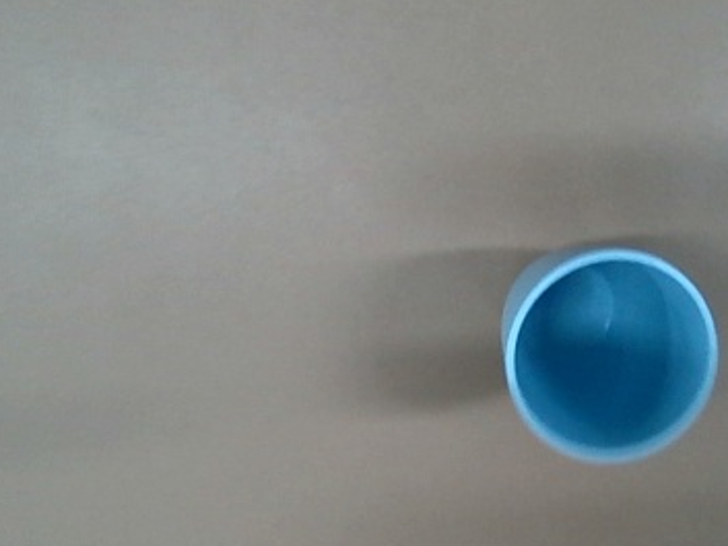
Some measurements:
1. Distance of the blue cup at (x=611, y=353) from the lens? Use centimetres. Return JSON.
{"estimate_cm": 36.5}
2. i need the depth for the point at (x=594, y=64)
Use centimetres. Return JSON.
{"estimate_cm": 36.5}
3. Which object, the point at (x=285, y=536) or the point at (x=611, y=413), has more distance to the camera? Return JSON.
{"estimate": "point at (x=285, y=536)"}
4. What distance separates the point at (x=17, y=27) from the camera? Use centimetres. Return JSON.
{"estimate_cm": 38.1}
5. I'm wondering how far the point at (x=594, y=64) is from the blue cup at (x=611, y=353). Use centimetres. Return JSON.
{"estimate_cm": 13.4}
